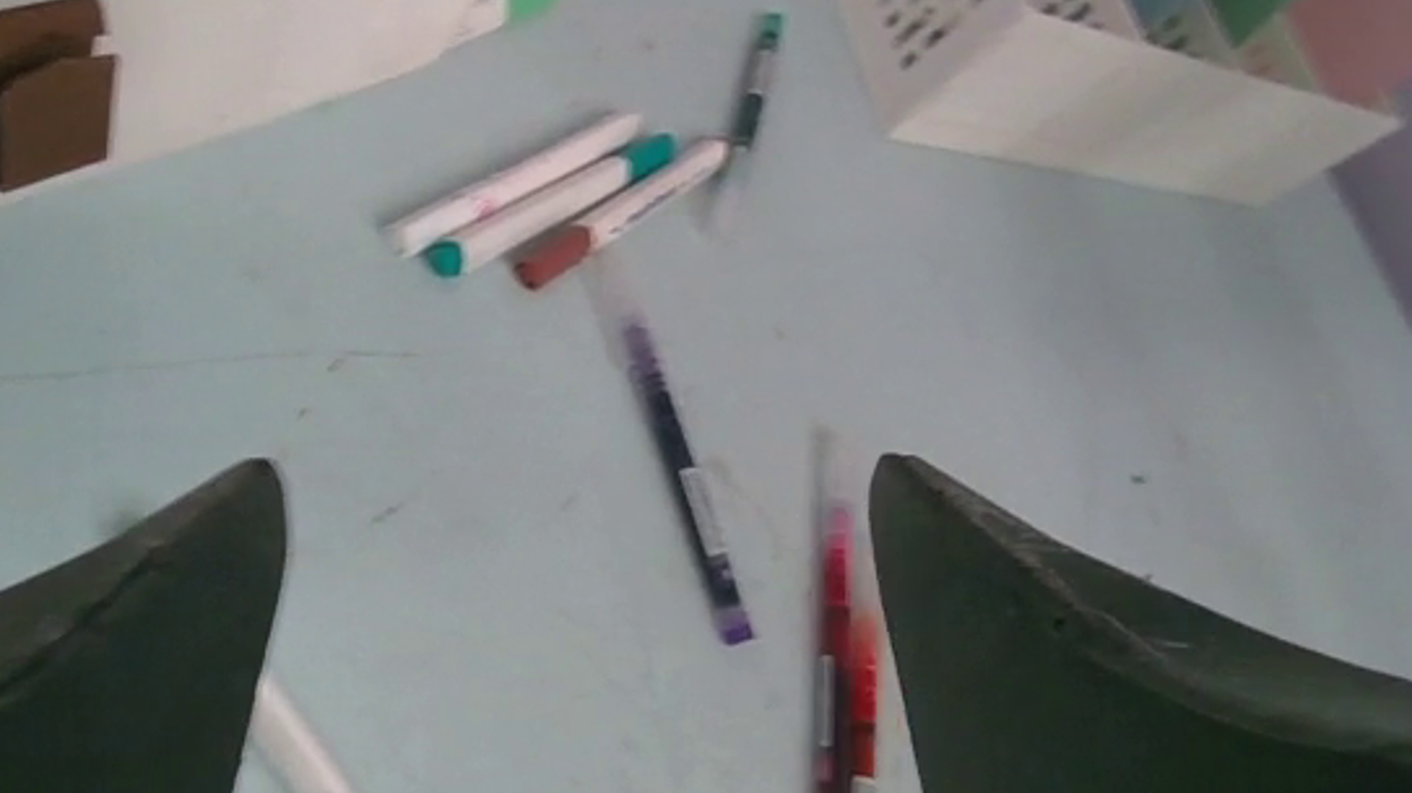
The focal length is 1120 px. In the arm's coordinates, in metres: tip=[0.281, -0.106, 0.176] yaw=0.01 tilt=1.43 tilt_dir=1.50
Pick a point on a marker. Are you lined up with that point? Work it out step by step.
Marker: pixel (513, 224)
Where the gripper would land if it went straight down: (263, 723)
Gap right in the image ≈ 0.058 m
Gap up in the image ≈ 0.166 m
Image right, in the arm's axes = (cos(yaw), sin(yaw)) = (cos(0.01), sin(0.01)) = (1.000, 0.010)
Image up, in the arm's axes = (-sin(yaw), cos(yaw)) = (-0.010, 1.000)
Move = gap right · image right + gap up · image up = 0.058 · (1.000, 0.010) + 0.166 · (-0.010, 1.000) = (0.056, 0.167) m
New position = tip + move = (0.281, -0.106) + (0.056, 0.167) = (0.337, 0.061) m
Distance to move = √(0.056² + 0.167²) = 0.176 m
Lined up (within 0.02 m)? 0.176 ≥ 0.02, so no
